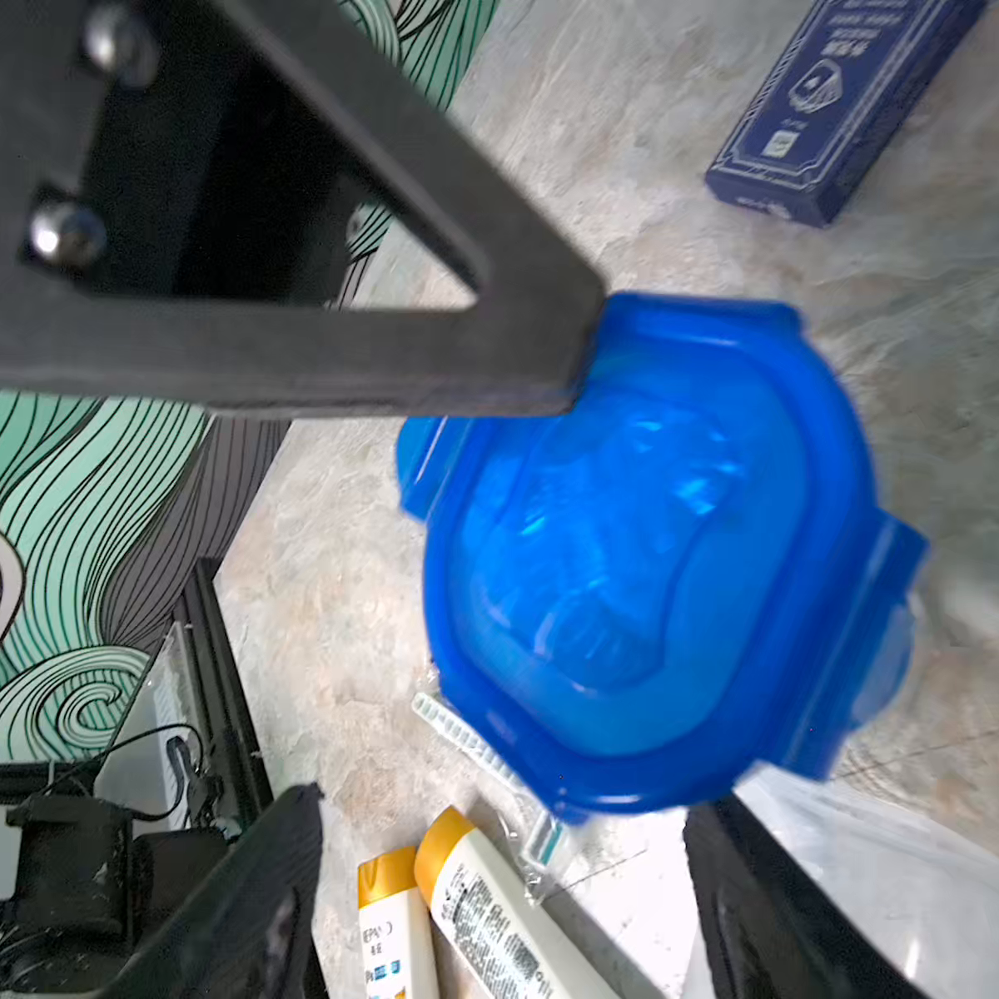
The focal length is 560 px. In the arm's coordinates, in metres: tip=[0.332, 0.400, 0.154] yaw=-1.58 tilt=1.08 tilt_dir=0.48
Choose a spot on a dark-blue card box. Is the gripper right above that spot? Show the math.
Dark-blue card box: at (847, 96)
Going straight down, the gripper lands at: (771, 793)
Gap right in the image ≈ 0.084 m
Gap up in the image ≈ 0.239 m
Image right, in the arm's axes = (cos(yaw), sin(yaw)) = (cos(-1.58), sin(-1.58)) = (-0.009, -1.000)
Image up, in the arm's axes = (-sin(yaw), cos(yaw)) = (1.000, -0.009)
Move = gap right * image right + gap up * image up = 0.084 * (-0.009, -1.000) + 0.239 * (1.000, -0.009) = (0.238, -0.086) m
Target = tip + move = (0.332, 0.400) + (0.238, -0.086) = (0.570, 0.314) m
Length of the move = sqrt(0.238^2 + (-0.086)^2) = 0.253 m
Lined up (within 0.02 m)? 0.253 >= 0.02, so no
